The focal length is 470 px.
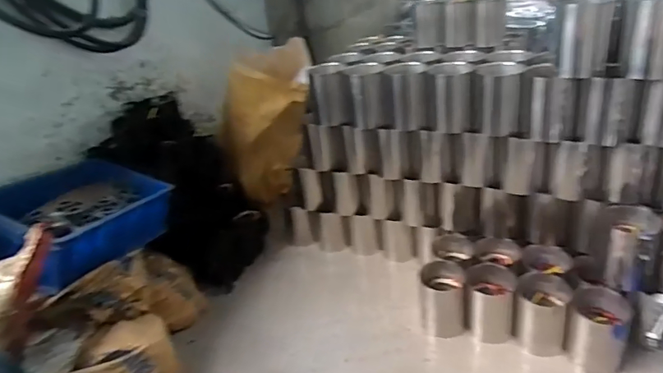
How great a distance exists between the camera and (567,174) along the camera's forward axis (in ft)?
3.79

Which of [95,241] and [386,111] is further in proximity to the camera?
[386,111]

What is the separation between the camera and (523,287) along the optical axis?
1166mm

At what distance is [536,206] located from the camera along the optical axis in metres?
1.24

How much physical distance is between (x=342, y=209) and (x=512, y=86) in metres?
0.66

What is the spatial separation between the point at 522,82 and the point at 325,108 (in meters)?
0.55

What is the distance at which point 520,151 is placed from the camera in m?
1.18

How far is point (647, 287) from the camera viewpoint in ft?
3.51

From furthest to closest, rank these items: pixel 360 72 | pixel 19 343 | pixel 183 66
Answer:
pixel 183 66 → pixel 360 72 → pixel 19 343

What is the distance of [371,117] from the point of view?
1.31 metres

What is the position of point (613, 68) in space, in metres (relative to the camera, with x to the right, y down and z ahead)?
(0.621, -0.260, 0.998)

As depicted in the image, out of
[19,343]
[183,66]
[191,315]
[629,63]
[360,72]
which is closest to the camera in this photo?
[19,343]

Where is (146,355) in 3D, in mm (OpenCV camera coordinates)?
(-414, 378, 1091)

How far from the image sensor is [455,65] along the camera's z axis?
1.22 m

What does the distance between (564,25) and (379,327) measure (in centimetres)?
88.0

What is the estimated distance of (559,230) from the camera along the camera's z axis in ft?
4.10

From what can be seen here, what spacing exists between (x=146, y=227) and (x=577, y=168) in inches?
44.76

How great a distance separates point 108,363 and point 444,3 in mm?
1258

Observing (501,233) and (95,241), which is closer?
(95,241)

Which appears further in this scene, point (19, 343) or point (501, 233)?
point (501, 233)

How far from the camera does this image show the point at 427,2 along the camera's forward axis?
4.417 feet

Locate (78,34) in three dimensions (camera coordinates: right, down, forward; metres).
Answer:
(-0.744, -0.449, 1.373)

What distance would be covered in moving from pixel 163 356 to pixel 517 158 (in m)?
0.99
